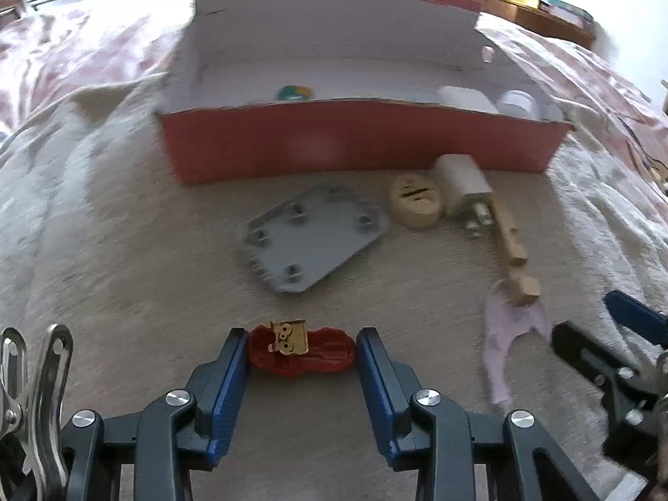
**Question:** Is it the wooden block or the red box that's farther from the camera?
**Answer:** the red box

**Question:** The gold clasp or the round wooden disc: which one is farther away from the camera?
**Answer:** the round wooden disc

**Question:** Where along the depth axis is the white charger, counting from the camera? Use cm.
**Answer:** 15.3 cm

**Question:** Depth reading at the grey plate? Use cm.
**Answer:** 15.1 cm

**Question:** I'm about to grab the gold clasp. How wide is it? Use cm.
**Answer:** 1.2 cm

